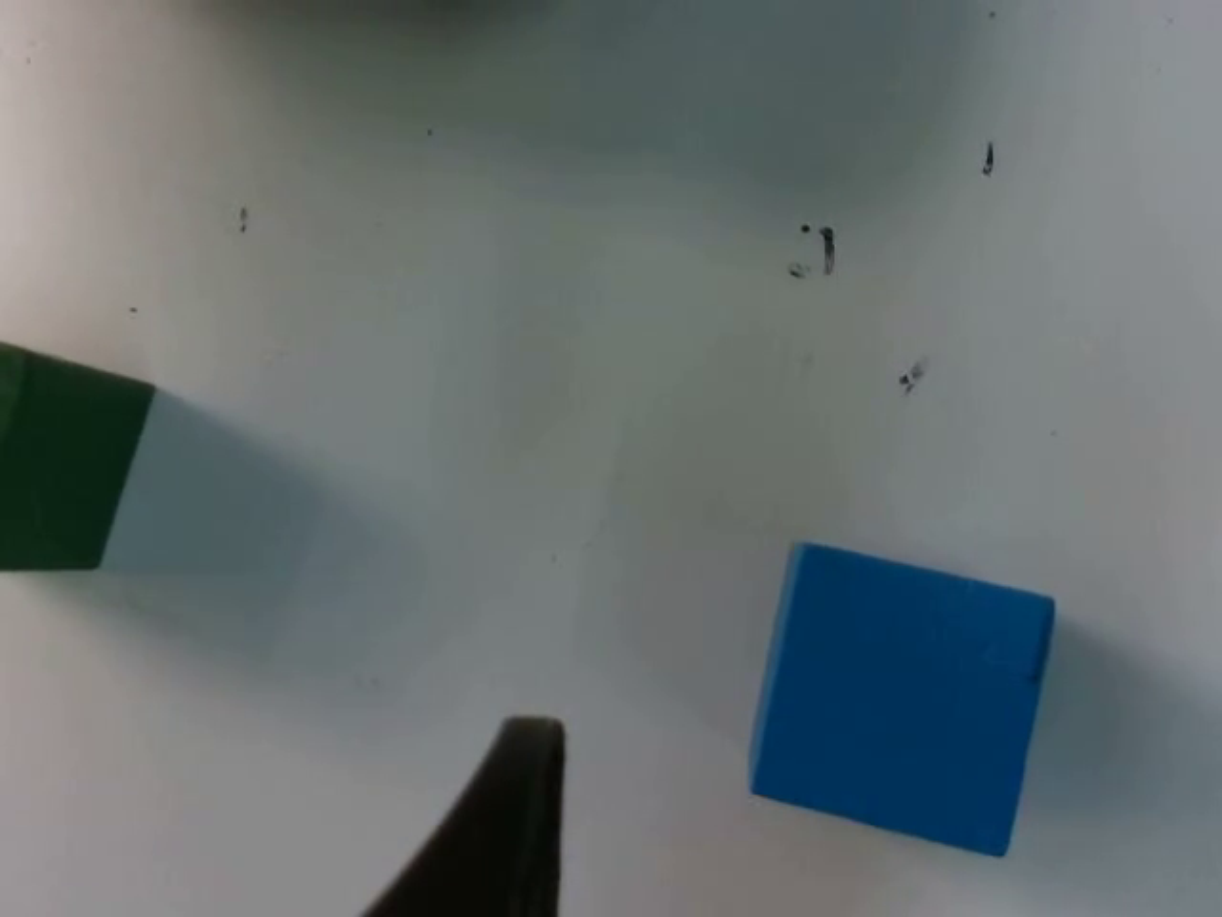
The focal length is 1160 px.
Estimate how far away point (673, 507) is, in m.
0.282
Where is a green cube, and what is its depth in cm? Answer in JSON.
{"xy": [58, 459], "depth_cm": 26.9}
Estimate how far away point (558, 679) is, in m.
0.282
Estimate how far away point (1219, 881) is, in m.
0.260
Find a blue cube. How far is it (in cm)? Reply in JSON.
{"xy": [902, 696], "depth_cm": 22.4}
